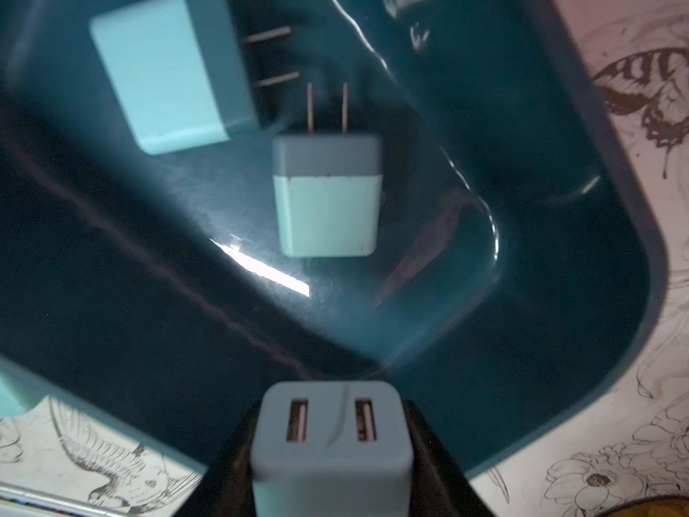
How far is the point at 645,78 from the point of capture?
0.132 m

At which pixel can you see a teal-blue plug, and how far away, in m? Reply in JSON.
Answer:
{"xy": [331, 451], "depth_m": 0.070}

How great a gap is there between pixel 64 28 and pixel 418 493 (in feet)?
0.609

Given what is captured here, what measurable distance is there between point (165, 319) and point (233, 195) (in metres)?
0.061

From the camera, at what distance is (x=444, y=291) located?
6.34 inches

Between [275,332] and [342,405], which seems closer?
[342,405]

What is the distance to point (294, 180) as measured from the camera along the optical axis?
0.354 ft

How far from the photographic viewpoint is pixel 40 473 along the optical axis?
0.199 m

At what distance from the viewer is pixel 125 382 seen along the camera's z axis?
105 mm

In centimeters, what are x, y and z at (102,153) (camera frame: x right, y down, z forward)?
(-10.4, -4.2, 12.0)

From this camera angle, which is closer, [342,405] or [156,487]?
[342,405]

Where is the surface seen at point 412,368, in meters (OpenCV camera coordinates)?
(0.039, 0.059, 0.169)

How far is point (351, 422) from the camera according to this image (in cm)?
7.7

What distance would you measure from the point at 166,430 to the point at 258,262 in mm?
74

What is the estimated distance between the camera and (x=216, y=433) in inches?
4.74

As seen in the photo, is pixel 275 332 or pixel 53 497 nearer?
pixel 275 332

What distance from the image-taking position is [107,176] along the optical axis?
0.123m

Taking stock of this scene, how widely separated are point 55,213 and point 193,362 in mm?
81
